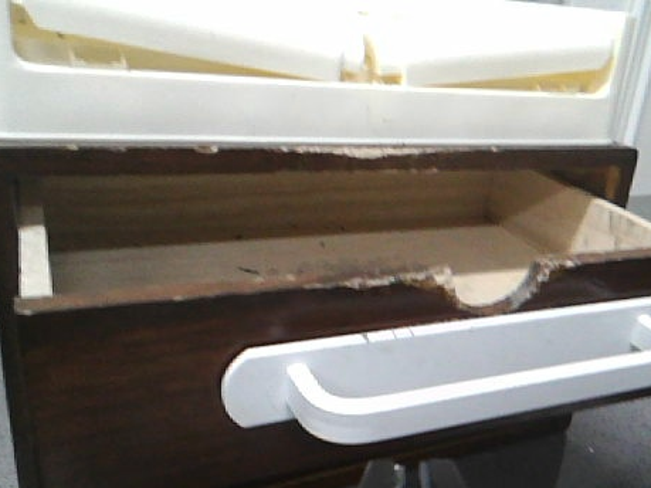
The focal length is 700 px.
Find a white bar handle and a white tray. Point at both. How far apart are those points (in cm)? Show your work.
White bar handle: at (457, 372), depth ≈ 26.1 cm
White tray: at (316, 73), depth ≈ 32.4 cm
Gap in the image plane ≈ 14.6 cm
Depth gap = 32.4 − 26.1 = 6.3 cm
Distance = √(gap in the image plane² + depth gap²) = √(14.6² + 6.3²) = 15.9 cm
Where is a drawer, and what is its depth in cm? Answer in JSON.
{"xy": [146, 412], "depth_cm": 22.6}
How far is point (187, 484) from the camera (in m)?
0.244
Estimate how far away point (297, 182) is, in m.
0.453
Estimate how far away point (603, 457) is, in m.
0.500
